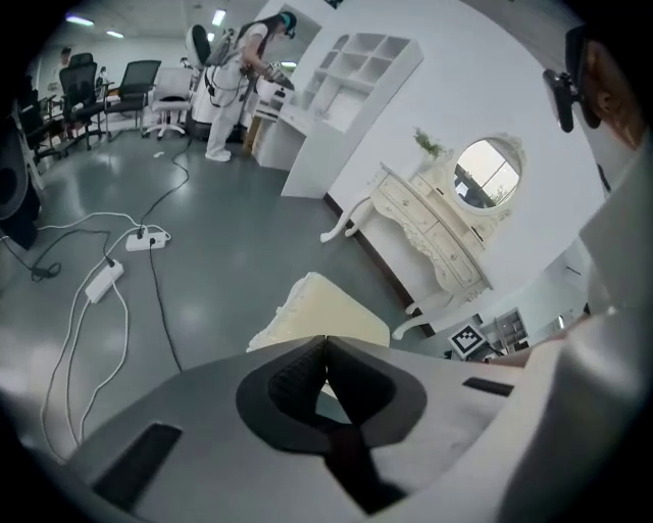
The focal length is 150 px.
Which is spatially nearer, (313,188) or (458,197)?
(458,197)

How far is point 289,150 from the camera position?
157.9cm

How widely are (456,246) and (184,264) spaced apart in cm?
143.8

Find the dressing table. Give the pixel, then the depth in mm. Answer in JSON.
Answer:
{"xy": [430, 230], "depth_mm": 757}

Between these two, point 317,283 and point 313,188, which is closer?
point 317,283

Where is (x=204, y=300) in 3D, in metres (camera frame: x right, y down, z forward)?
(-0.550, 0.185, 0.607)

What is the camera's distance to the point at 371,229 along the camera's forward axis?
1.47 m

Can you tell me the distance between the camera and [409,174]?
0.90 metres

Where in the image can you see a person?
[230,77]

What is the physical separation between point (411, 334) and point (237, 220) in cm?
163.4

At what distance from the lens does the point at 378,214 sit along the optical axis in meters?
1.39

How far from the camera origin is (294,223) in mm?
1261

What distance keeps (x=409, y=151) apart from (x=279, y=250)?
1349 mm

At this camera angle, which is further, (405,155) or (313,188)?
(313,188)

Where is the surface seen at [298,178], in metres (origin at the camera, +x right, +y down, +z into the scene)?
(-0.227, -0.784, 1.344)

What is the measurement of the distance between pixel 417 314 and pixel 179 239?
1.92 meters

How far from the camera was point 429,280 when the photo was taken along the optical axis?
1.19 meters

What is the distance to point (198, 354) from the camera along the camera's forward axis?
47.1cm

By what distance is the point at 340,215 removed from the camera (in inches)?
66.97

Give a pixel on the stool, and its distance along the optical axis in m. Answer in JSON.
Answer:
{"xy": [328, 313], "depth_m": 0.422}
